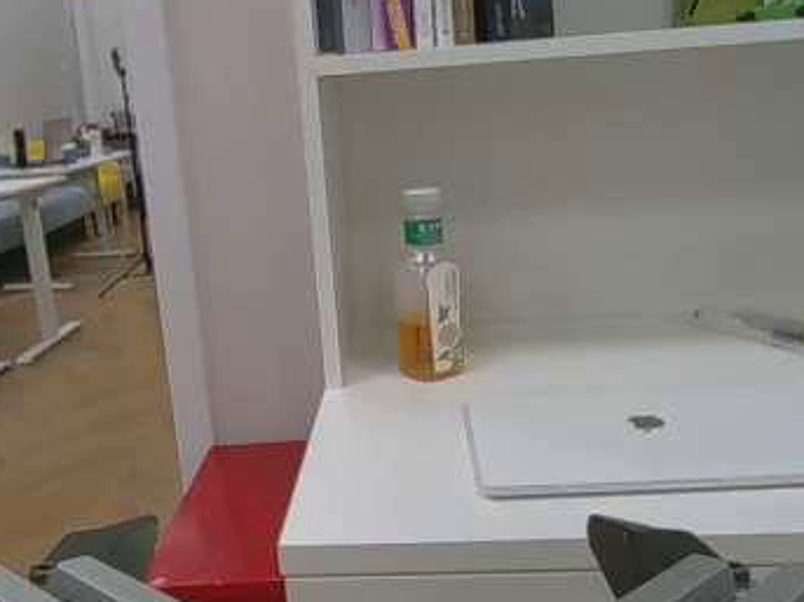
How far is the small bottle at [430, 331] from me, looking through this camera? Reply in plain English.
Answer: The camera is separated from the small bottle at [430, 331] by 95 cm.
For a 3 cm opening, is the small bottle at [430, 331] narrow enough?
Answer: no
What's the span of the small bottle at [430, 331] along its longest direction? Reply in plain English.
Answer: The real-world length of the small bottle at [430, 331] comes to approximately 20 cm.
